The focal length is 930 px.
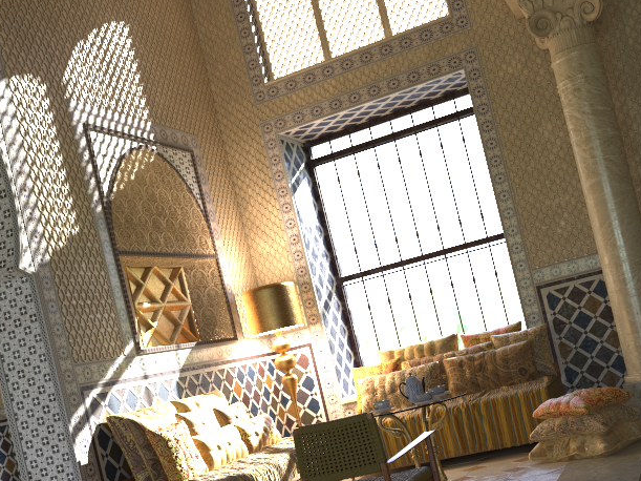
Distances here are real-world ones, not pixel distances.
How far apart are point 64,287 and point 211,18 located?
6018mm

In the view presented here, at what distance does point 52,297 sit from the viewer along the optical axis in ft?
30.3

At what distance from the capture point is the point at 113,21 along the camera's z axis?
11965mm

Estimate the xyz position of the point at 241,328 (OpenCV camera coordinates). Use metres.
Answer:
(-1.09, 1.21, 12.83)

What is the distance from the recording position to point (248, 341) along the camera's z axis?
1289 centimetres

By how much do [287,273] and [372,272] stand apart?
1368 mm

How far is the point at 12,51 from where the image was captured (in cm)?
982

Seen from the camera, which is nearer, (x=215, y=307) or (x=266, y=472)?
(x=266, y=472)

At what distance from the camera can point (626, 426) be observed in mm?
9766

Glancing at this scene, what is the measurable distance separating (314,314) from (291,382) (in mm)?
1247

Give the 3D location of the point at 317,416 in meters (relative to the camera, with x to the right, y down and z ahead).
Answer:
(-0.05, 2.54, 13.27)

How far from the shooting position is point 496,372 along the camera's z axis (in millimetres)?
11542

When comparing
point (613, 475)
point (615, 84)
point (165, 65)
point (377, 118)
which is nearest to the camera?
point (613, 475)

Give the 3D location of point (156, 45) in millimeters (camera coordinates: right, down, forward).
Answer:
(-2195, -2585, 12866)

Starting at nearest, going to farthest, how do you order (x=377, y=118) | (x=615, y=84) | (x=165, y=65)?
(x=615, y=84) < (x=165, y=65) < (x=377, y=118)

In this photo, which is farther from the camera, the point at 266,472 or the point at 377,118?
the point at 377,118

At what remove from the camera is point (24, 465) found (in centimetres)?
901

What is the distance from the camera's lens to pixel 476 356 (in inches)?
463

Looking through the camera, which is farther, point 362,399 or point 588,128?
point 362,399

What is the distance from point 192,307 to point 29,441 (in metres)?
3.62

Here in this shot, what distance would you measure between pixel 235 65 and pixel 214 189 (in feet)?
6.41

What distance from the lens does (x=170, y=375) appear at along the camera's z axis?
1081cm

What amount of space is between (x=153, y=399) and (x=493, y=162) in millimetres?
5460
